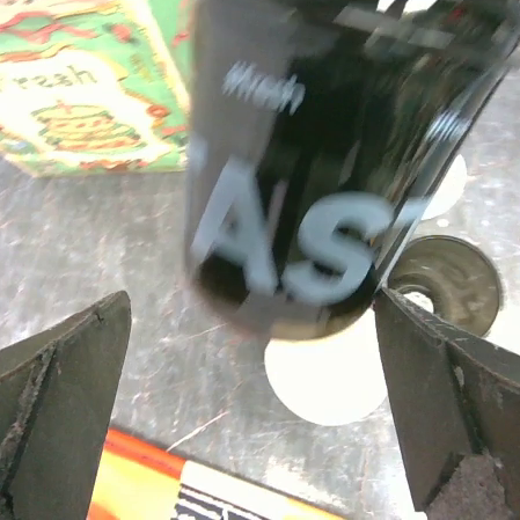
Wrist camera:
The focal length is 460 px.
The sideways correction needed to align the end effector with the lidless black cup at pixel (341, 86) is 0.7 in right.
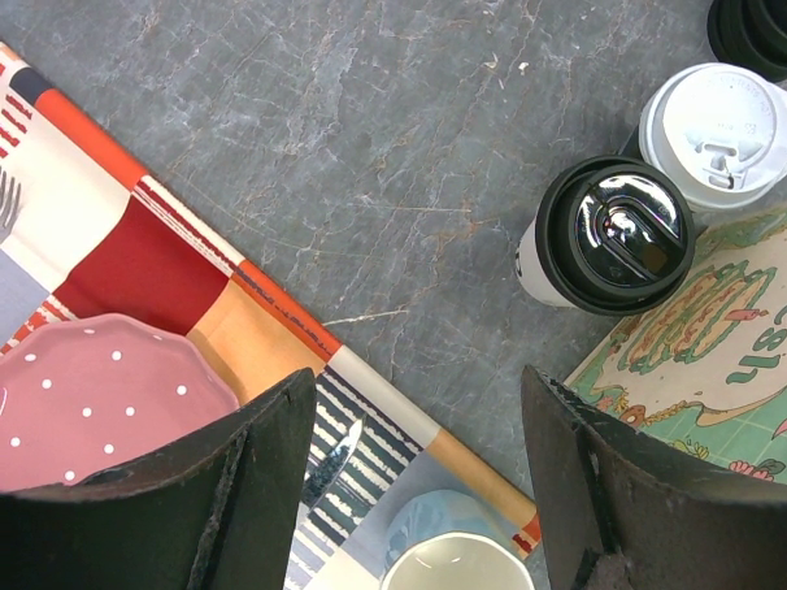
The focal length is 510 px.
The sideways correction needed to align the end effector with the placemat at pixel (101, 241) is 9.1 in left.
